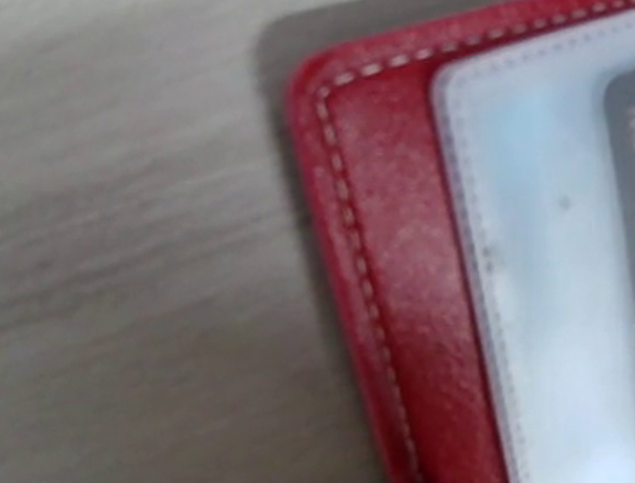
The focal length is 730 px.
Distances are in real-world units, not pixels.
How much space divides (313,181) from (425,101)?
0.014m

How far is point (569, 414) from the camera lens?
89mm

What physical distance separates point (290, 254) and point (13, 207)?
1.19 inches

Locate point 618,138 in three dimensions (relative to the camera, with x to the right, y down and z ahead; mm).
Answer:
(36, -12, 81)

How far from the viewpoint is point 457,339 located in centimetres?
8.2

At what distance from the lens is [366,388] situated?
3.26 inches

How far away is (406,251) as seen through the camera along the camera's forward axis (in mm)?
78

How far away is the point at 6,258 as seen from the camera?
69mm

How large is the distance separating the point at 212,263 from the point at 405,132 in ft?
0.080

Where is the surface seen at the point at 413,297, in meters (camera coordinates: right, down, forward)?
(0.010, 0.006, 0.079)

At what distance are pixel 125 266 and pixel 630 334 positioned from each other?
0.206 ft

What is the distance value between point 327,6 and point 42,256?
39mm

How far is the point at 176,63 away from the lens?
7.1 centimetres

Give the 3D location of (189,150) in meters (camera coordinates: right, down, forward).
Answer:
(-0.013, -0.009, 0.073)

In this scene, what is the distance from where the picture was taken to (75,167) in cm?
7.0

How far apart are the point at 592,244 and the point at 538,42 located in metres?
0.025

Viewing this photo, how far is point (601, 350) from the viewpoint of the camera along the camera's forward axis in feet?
0.287

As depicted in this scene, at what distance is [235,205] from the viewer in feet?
0.250
